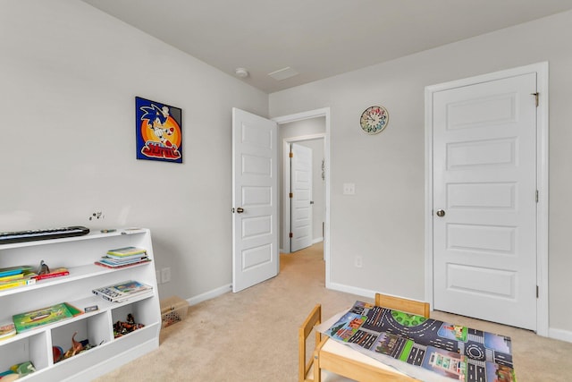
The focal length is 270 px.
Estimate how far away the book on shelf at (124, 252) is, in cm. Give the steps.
Endpoints: (106, 254), (146, 251)
Physical size ~ 29.3 cm
Apparent size = sqrt((146 - 106)**2 + (254 - 251)**2) = 40 px
Distance from the camera = focal length * physical size / apparent size = 270 * 29.3 / 40 = 197.8 cm
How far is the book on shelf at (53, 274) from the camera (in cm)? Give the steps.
Endpoints: (32, 277), (69, 270)
Physical size ~ 22.3 cm
Apparent size = sqrt((69 - 32)**2 + (277 - 270)**2) = 38 px
Distance from the camera = focal length * physical size / apparent size = 270 * 22.3 / 38 = 158.4 cm
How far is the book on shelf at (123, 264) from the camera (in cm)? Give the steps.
Endpoints: (94, 263), (150, 260)
Physical size ~ 39.3 cm
Apparent size = sqrt((150 - 94)**2 + (263 - 260)**2) = 56 px
Distance from the camera = focal length * physical size / apparent size = 270 * 39.3 / 56 = 189.5 cm
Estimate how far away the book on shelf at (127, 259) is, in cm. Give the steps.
Endpoints: (99, 259), (149, 258)
Physical size ~ 34.9 cm
Apparent size = sqrt((149 - 99)**2 + (259 - 258)**2) = 50 px
Distance from the camera = focal length * physical size / apparent size = 270 * 34.9 / 50 = 188.5 cm
